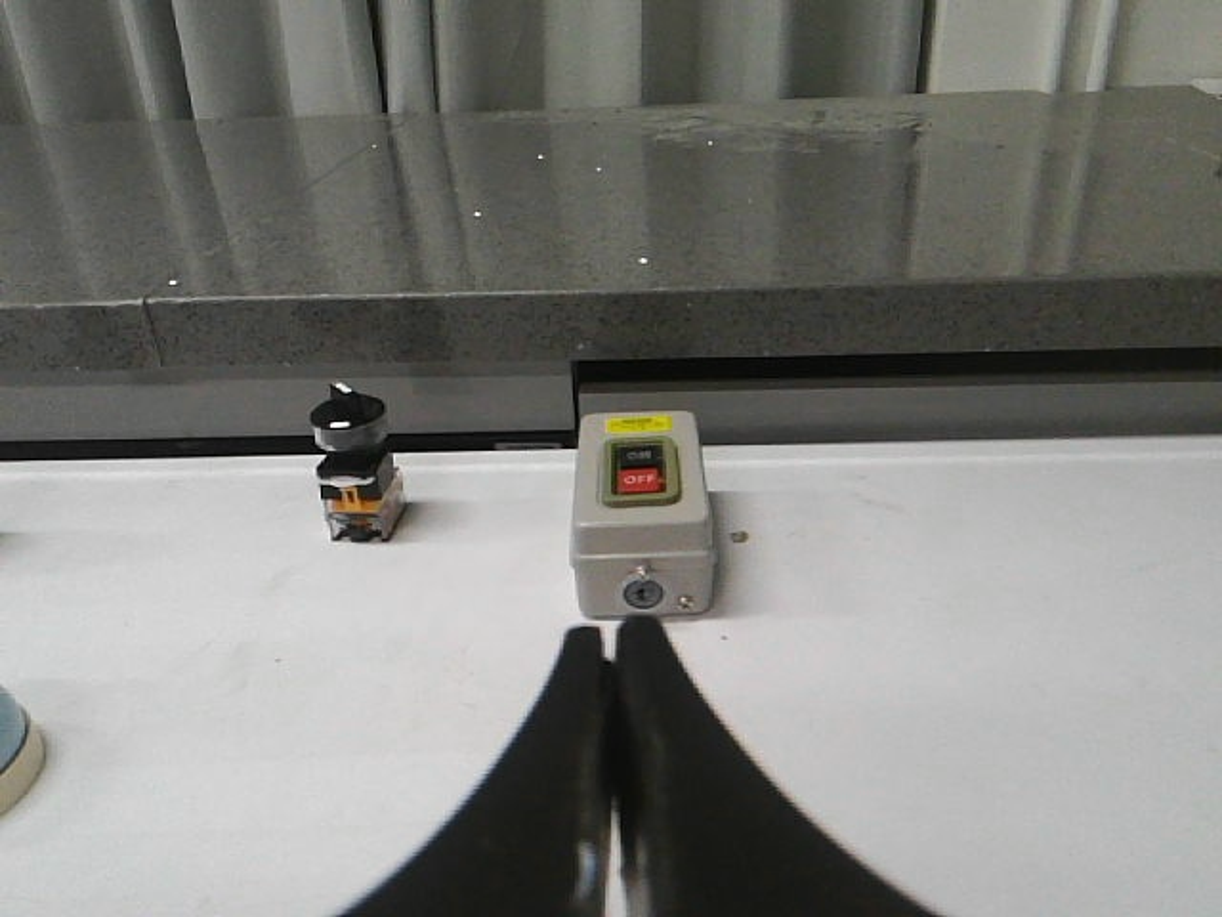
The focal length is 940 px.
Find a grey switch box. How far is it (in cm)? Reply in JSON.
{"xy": [642, 553], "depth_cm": 38.2}
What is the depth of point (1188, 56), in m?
0.972
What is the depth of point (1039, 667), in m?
0.364
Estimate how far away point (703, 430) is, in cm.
54.2
